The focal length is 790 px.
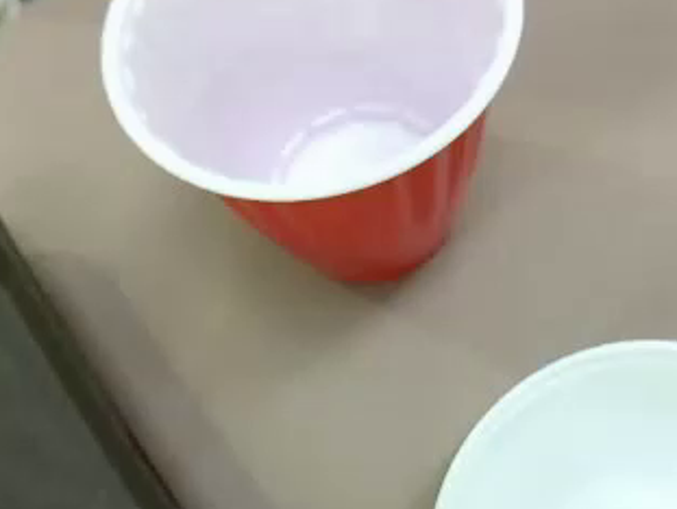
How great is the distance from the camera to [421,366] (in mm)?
248

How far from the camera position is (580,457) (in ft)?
0.628

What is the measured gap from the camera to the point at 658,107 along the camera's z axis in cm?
26.7

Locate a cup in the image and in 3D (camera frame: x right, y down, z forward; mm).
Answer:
[318,46], at (-6, -68, 251)

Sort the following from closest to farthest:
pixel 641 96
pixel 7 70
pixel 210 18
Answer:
pixel 210 18 < pixel 641 96 < pixel 7 70

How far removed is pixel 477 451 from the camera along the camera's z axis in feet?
0.616

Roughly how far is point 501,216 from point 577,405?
0.286ft

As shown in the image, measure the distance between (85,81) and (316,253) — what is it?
15.5 centimetres

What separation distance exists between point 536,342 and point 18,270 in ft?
0.572

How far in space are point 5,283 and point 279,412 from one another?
11.8 centimetres

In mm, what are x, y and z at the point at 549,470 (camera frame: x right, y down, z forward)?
(54, 54, 190)

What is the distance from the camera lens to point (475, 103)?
161mm

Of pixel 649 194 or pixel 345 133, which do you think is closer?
pixel 649 194

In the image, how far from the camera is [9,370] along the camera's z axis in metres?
0.269

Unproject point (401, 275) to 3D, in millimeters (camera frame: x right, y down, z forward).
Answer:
(20, 6, 255)

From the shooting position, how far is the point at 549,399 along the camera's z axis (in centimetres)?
19.1

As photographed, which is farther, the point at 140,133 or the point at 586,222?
the point at 586,222

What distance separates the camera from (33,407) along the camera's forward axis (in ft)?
0.857
